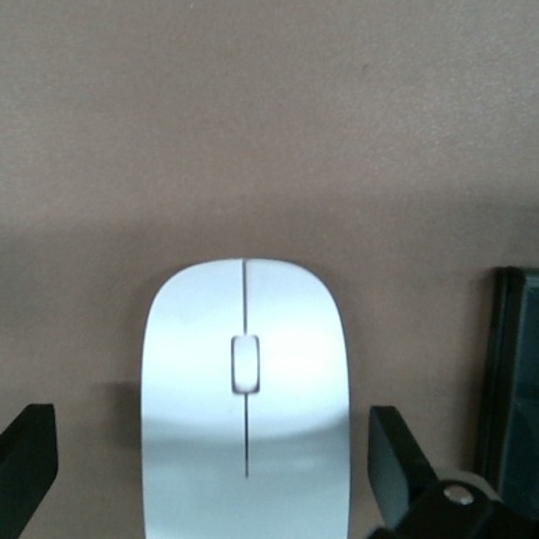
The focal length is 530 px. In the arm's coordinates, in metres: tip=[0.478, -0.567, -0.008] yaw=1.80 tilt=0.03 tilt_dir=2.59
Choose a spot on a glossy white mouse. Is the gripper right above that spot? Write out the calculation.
Glossy white mouse: pixel (246, 411)
Spot straight below the gripper: (212, 439)
Error right in the picture ≈ 0.010 m
Error up in the picture ≈ 0.020 m
Picture right, in the arm's axes = (cos(yaw), sin(yaw)) = (cos(1.80), sin(1.80)) = (-0.227, 0.974)
Picture up, in the arm's axes = (-sin(yaw), cos(yaw)) = (-0.974, -0.227)
Move = error right * picture right + error up * picture up = 0.010 * (-0.227, 0.974) + 0.020 * (-0.974, -0.227) = (-0.022, 0.005) m
Goal = tip + move = (0.478, -0.567) + (-0.022, 0.005) = (0.456, -0.562) m
Length of the move = sqrt((-0.022)^2 + 0.005^2) = 0.023 m
Lined up (within 0.02 m)? 0.023 >= 0.02, so no
